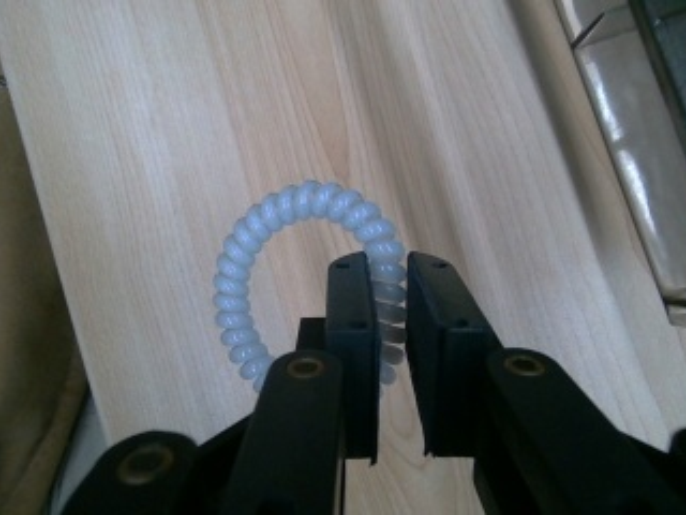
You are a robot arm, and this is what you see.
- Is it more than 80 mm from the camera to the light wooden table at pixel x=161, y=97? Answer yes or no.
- yes
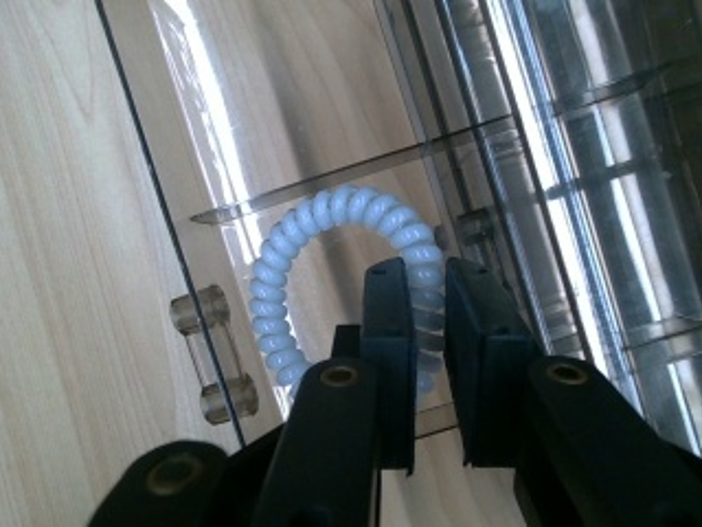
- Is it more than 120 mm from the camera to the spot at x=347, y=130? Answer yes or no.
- yes
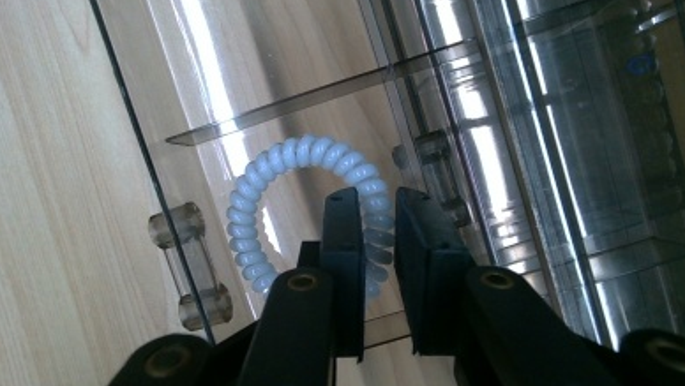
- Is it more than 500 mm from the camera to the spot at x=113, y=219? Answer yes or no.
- no
